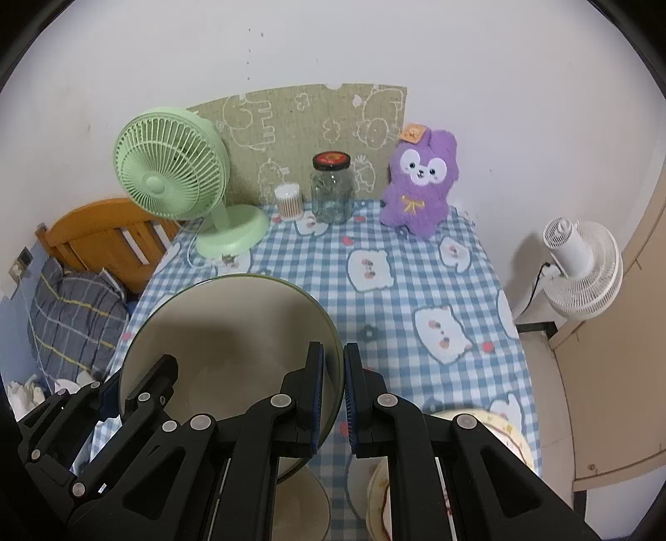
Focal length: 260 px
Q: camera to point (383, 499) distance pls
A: Roughly 188mm from the viewpoint.
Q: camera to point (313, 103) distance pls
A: Roughly 407mm from the viewpoint.
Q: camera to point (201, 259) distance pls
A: Roughly 487mm from the viewpoint.
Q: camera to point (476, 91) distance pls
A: Roughly 341mm from the viewpoint.
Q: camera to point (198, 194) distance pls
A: Roughly 336mm from the viewpoint.
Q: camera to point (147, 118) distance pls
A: Roughly 225mm from the viewpoint.
